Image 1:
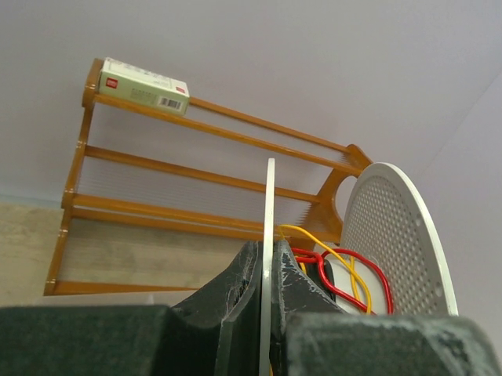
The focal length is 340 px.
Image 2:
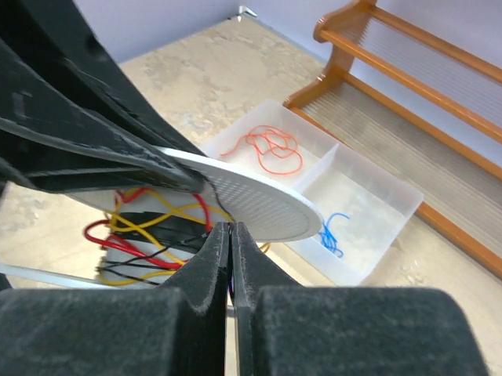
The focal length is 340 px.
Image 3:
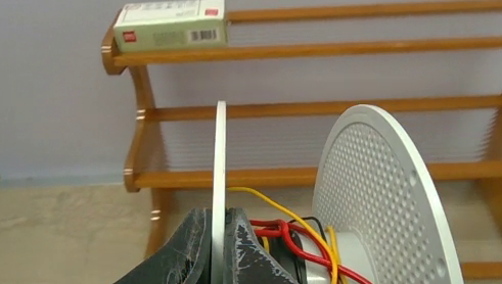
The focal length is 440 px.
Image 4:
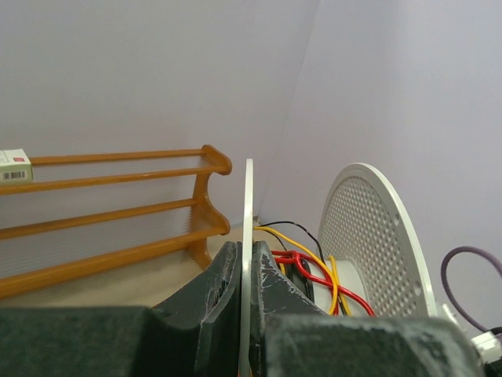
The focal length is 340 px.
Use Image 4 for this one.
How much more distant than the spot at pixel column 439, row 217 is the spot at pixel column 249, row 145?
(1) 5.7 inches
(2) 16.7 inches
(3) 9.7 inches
3
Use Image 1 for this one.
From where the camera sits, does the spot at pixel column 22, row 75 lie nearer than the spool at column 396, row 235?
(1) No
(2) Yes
1
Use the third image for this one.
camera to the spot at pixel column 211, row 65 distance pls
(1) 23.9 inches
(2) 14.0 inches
1
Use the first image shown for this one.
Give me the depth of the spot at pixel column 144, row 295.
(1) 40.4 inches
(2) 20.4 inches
2
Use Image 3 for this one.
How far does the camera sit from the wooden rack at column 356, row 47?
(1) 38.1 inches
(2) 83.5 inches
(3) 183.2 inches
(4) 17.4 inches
4
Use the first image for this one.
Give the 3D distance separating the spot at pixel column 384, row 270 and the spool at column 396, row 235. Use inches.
0.9 inches.
